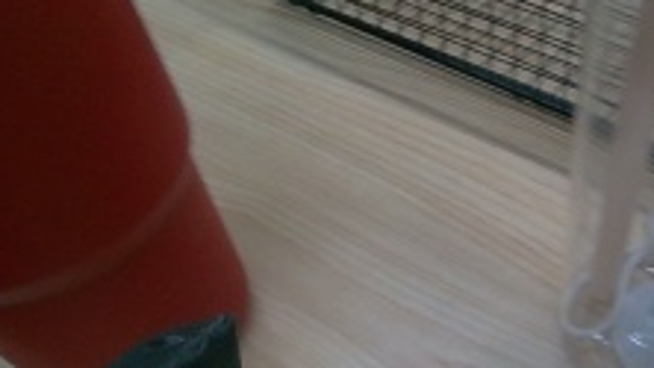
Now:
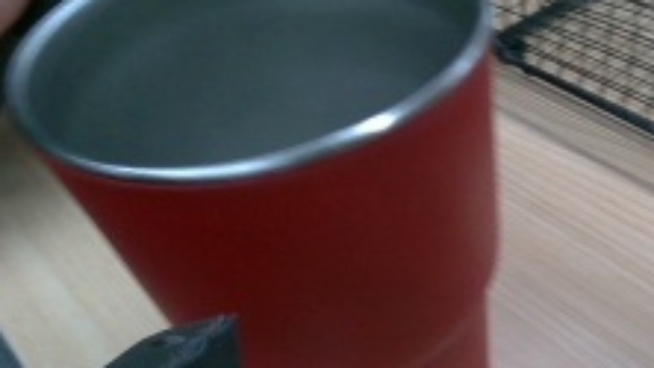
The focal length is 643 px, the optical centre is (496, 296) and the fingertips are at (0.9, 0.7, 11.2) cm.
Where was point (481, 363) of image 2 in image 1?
[234, 273]
